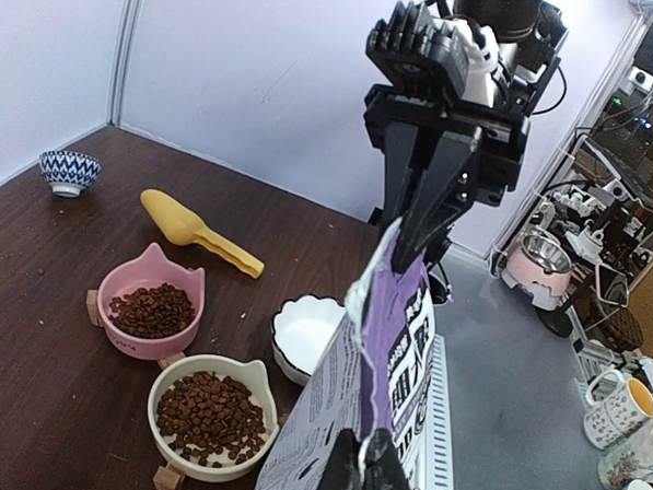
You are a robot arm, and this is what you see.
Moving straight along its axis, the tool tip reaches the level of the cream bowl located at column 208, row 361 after 21.0 cm.
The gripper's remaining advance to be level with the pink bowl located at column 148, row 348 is 20.0 cm.
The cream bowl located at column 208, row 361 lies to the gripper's left.
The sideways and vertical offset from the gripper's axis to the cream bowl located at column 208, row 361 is 16.1 cm to the left and 15.8 cm down.
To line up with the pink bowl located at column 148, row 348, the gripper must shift left.
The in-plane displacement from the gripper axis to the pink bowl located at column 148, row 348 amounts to 22.5 cm to the left and 14.0 cm down.
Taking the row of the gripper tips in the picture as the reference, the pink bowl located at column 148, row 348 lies above it.
